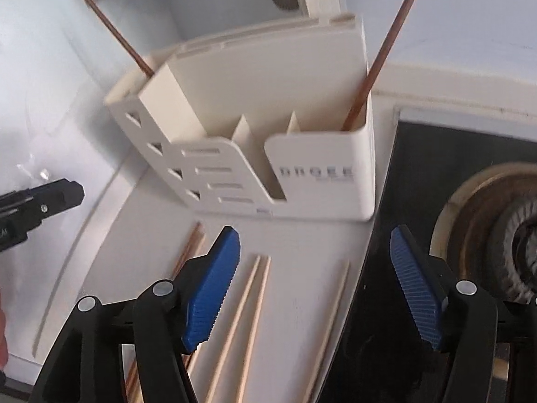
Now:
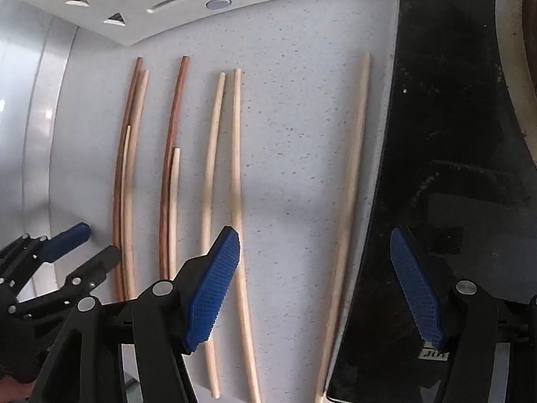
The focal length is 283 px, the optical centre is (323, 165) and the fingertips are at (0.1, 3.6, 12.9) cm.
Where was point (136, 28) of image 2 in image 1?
[205, 204]
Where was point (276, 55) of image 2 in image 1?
[293, 254]
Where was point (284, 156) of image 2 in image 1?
[286, 316]
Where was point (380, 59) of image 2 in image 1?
[355, 266]
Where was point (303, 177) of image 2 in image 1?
[295, 330]
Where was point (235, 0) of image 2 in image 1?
[275, 212]
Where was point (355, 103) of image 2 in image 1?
[336, 291]
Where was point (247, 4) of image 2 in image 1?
[281, 216]
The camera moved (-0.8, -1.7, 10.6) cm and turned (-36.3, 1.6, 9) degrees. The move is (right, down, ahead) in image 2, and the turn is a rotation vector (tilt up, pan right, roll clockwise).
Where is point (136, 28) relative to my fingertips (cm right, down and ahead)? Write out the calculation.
In image 1: (205, 204)
Lens distortion: too large to triangulate
Depth by eye ≈ 15.1 cm
Right of the camera ≈ -13.3 cm
Down from the camera ≈ -9.7 cm
From the fingertips = (right, down, depth) − fingertips = (-13.3, -9.7, 15.1) − (0.1, 3.6, 12.9) = (-13.4, -13.3, 2.2) cm
Would the fingertips close on that exact spot? no
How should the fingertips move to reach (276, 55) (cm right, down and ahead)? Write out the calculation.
In image 1: (293, 254)
Lens distortion: too large to triangulate
Depth by eye ≈ 15.4 cm
Right of the camera ≈ -2.7 cm
Down from the camera ≈ -6.3 cm
From the fingertips = (right, down, depth) − fingertips = (-2.7, -6.3, 15.4) − (0.1, 3.6, 12.9) = (-2.8, -9.9, 2.5) cm
Would the fingertips close on that exact spot? no
